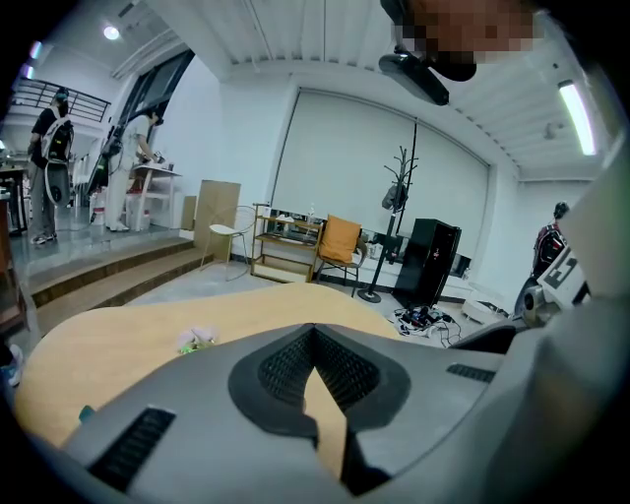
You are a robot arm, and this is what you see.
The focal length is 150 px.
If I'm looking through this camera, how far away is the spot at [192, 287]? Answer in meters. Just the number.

1.05

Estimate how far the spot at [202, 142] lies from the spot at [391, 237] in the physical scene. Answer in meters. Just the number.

2.90

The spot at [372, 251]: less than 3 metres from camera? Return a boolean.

True

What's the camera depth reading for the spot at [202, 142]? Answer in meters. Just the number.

1.48

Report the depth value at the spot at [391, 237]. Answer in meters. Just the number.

1.84

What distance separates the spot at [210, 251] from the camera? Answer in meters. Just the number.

1.70

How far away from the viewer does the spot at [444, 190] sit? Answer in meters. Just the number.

1.68

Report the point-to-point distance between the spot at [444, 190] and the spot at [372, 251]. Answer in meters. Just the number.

1.48

